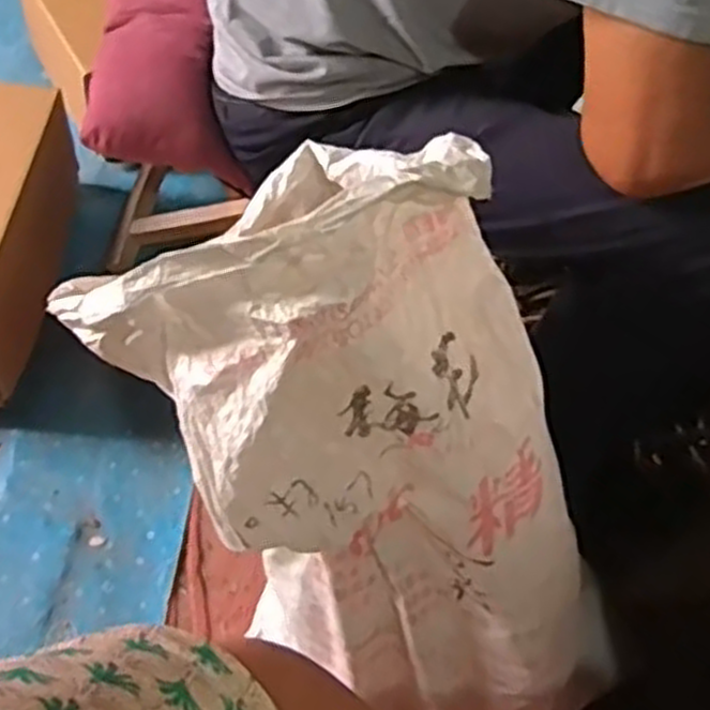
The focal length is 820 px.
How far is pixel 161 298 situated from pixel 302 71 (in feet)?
1.094

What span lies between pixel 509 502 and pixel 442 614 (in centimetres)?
16.7

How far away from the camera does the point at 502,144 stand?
26.23 inches

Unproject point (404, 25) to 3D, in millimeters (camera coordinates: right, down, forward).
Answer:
(38, -268, 642)

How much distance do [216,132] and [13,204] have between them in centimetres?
31.0

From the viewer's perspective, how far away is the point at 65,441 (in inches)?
39.70

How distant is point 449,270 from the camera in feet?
1.706

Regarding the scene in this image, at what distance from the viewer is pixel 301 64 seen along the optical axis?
0.686 m

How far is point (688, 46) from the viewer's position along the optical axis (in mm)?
532

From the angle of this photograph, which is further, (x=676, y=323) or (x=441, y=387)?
(x=676, y=323)

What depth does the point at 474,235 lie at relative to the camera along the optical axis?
53.9 centimetres

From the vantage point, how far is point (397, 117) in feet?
2.310

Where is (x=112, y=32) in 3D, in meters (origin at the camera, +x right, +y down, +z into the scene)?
(-0.262, -0.351, 0.831)

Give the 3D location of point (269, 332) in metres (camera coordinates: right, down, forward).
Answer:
(-0.047, -0.015, 0.439)

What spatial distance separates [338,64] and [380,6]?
0.067 meters

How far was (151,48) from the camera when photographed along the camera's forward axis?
0.789 m

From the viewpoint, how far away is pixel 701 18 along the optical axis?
52.0 centimetres

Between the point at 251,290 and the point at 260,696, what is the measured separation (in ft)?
0.644

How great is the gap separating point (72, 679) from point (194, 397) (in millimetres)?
242
